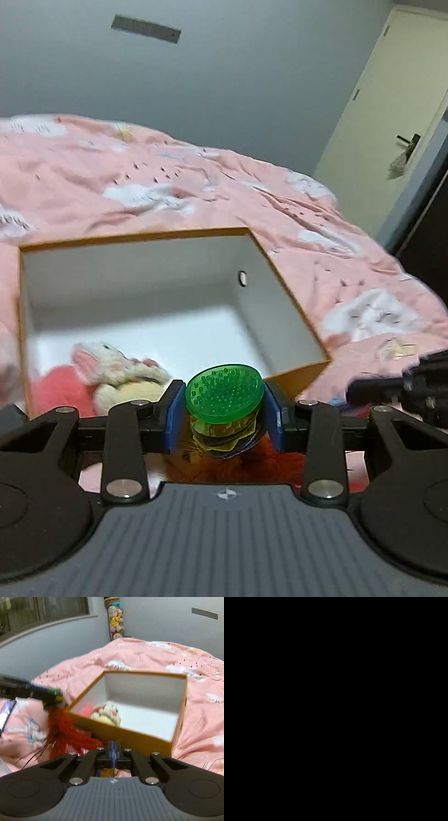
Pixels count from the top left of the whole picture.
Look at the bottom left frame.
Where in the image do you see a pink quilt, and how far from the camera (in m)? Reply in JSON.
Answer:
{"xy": [211, 700], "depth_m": 0.440}

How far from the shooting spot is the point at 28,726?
0.341 m

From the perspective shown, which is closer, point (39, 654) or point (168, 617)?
point (39, 654)

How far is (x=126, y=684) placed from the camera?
0.472 m

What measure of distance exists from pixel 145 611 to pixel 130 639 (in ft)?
3.644

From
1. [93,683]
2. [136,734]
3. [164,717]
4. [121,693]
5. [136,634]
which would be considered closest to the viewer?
[136,734]

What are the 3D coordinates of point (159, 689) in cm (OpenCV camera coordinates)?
(15.6, -6.5, 40.4)

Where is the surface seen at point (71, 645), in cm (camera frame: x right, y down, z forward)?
(-58.8, -91.8, 166.4)

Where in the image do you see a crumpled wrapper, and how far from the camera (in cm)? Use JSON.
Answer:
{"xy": [32, 731], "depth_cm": 34.3}

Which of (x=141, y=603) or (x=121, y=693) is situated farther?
(x=141, y=603)

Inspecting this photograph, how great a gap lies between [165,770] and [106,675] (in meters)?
0.461

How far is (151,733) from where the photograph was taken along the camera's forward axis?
358 mm

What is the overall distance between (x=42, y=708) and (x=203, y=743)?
48.3 cm

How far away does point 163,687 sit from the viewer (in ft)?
1.280

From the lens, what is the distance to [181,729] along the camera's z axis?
0.330m

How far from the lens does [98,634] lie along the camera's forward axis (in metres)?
1.985

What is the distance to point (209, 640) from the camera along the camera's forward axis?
137.7 cm

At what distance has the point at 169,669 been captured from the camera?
63.6cm

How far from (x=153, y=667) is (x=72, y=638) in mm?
1494
